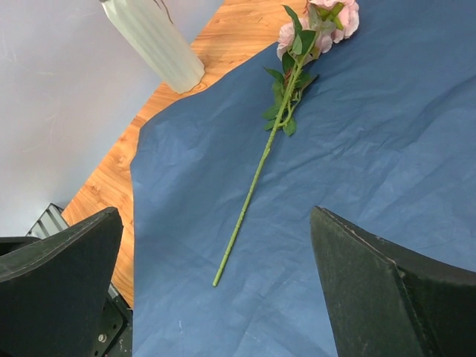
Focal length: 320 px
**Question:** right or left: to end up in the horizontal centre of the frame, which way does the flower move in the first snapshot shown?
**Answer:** left

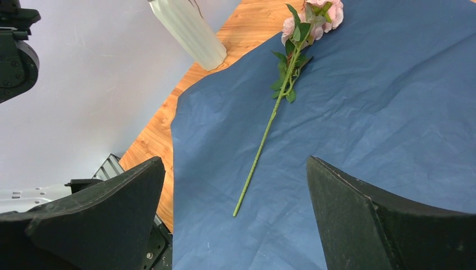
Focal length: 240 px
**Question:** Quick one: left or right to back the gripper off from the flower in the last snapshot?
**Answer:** left

